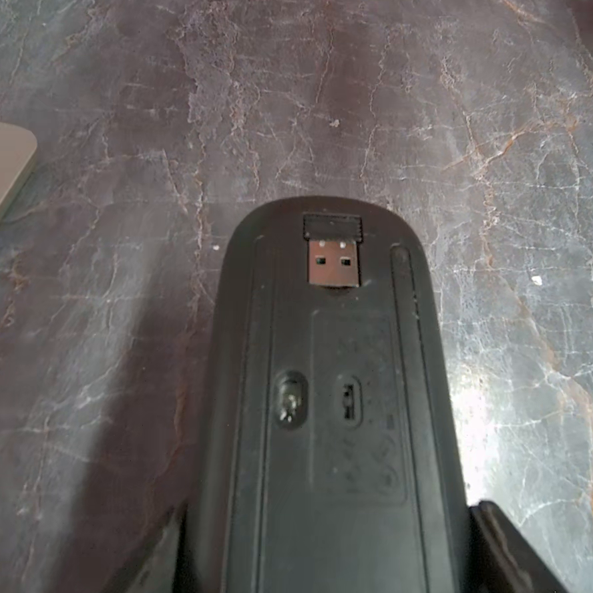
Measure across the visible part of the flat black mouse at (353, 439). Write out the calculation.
Physical size ≈ 4.9 cm
Edge pixels: (201, 433), (454, 443)
Size in pixels = sqrt((454 - 201)^2 + (443 - 433)^2) = 253 px
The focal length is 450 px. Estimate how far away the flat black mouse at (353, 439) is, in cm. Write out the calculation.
Depth = focal length * physical size / size in pixels = 450 * 4.9 / 253 = 8.7 cm
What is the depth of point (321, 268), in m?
0.105
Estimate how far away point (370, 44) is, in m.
0.279
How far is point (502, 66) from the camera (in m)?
0.293
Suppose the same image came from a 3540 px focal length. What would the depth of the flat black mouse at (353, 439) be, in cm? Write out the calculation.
Depth = focal length * physical size / size in pixels = 3540 * 4.9 / 253 = 68.6 cm
